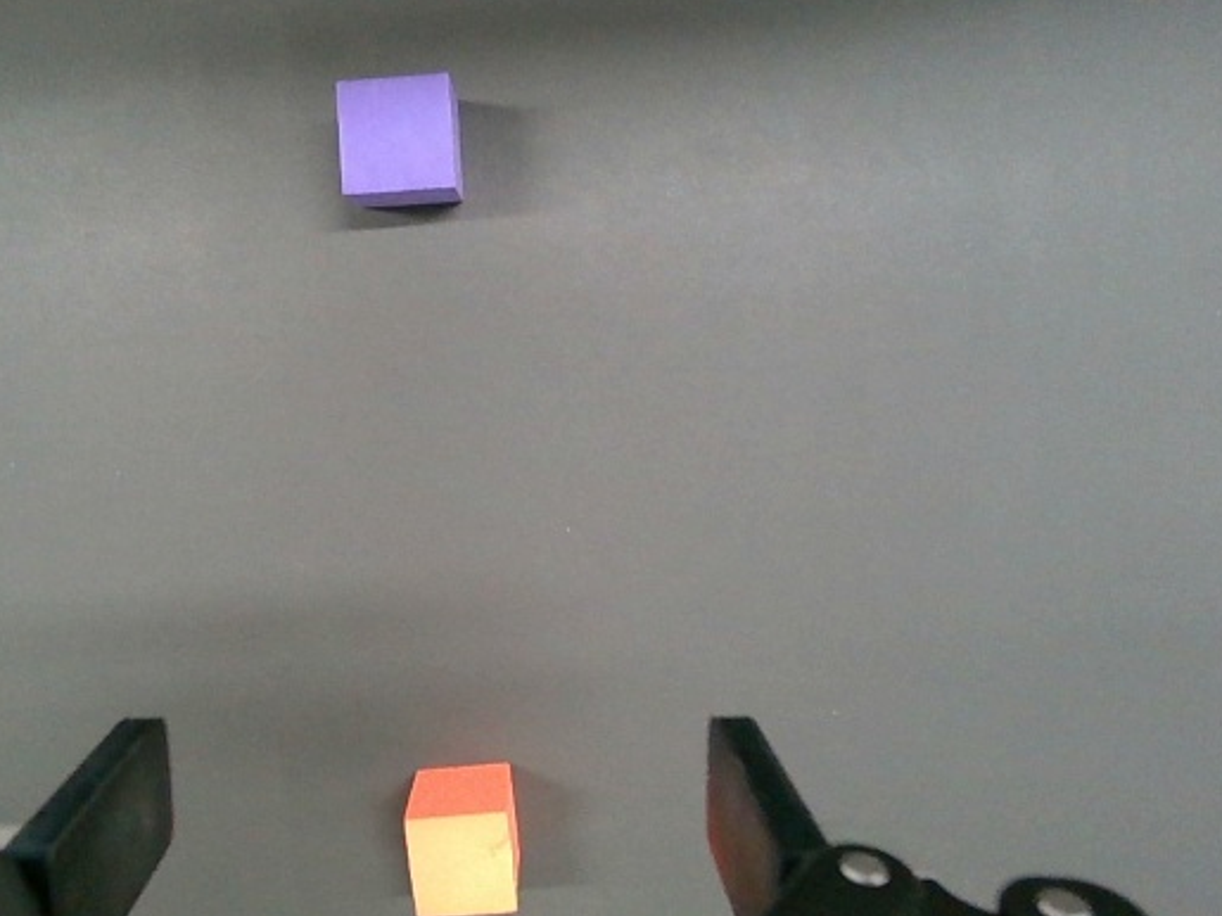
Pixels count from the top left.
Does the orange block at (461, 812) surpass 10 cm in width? no
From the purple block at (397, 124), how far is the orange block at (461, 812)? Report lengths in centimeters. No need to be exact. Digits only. 39
